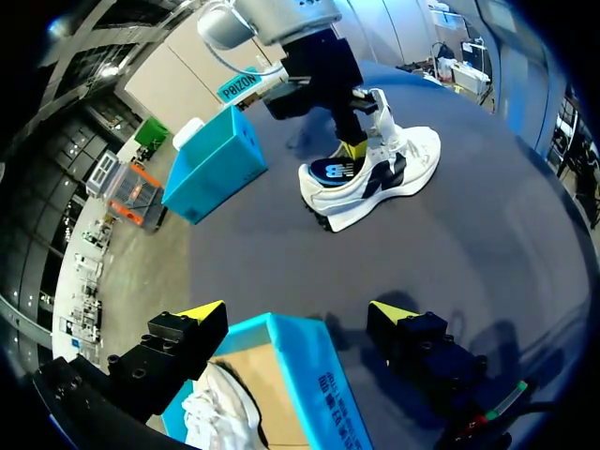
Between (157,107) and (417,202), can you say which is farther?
(157,107)

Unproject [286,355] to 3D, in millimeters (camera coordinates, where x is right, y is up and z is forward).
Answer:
(-11, -113, 152)

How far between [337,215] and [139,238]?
437.9 cm

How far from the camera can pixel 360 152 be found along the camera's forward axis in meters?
0.264

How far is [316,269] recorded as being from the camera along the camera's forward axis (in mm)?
331

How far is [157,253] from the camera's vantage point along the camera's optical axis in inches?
92.47

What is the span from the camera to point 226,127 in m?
0.705

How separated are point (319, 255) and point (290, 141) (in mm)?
375

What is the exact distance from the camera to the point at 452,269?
224mm

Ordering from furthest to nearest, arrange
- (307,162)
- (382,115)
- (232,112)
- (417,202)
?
(232,112), (307,162), (417,202), (382,115)

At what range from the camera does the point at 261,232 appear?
42.9 centimetres

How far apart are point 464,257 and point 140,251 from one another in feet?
13.518

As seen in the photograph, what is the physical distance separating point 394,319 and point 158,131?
7.263 m

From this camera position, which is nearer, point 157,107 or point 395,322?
point 395,322

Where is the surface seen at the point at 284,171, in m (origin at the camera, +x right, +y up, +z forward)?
(-0.036, 0.149, 0.490)

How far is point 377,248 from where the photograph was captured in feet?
0.974

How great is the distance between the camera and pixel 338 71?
0.158 meters
